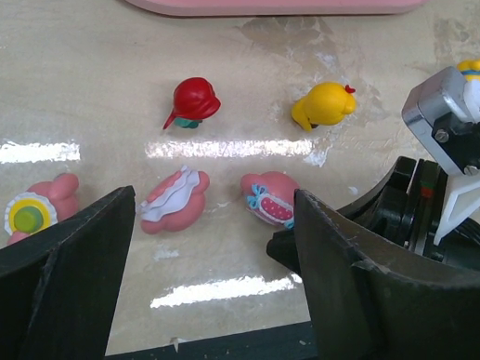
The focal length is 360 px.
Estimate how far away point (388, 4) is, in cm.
36.3
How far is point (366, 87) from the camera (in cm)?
36.9
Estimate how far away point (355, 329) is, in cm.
8.1
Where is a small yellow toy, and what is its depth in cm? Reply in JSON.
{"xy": [473, 69], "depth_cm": 34.9}
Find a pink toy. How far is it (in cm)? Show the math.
Pixel: (268, 192)
Opposite edges: (264, 220), (272, 171)
Size in pixels = sqrt((272 - 264)^2 + (220 - 171)^2) = 50 px
Physical size ≈ 3.8 cm
Distance = focal length * physical size / size in pixels = 360 * 3.8 / 50 = 27.4 cm
